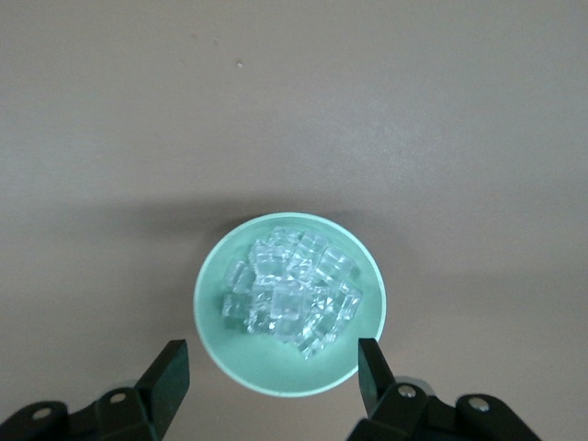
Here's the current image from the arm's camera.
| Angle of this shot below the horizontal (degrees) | 83° |
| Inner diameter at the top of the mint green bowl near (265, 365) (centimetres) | 12.9 centimetres |
